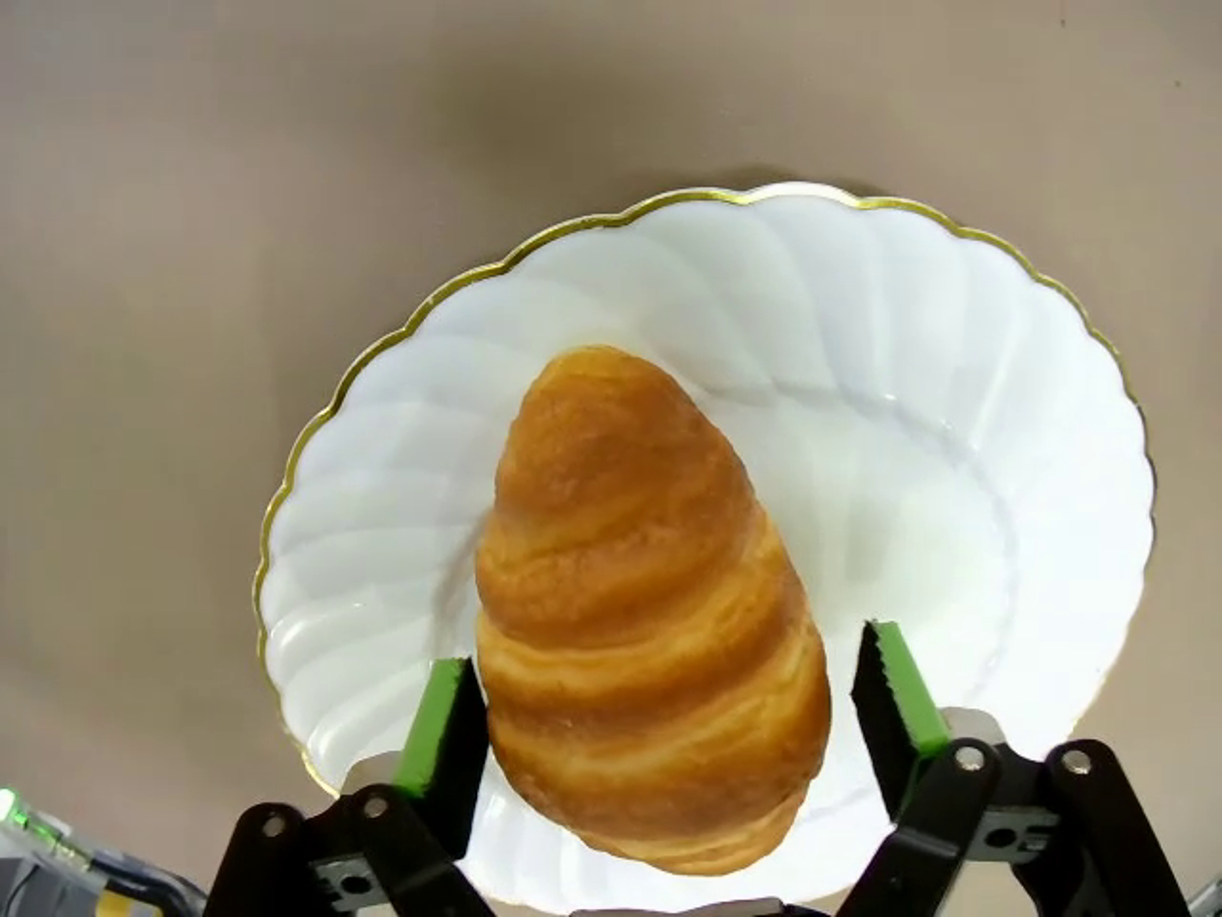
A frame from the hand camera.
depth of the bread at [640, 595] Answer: 9.8 cm
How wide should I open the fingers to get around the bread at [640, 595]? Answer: 5.5 cm
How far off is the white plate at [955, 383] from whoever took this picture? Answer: 12.3 cm
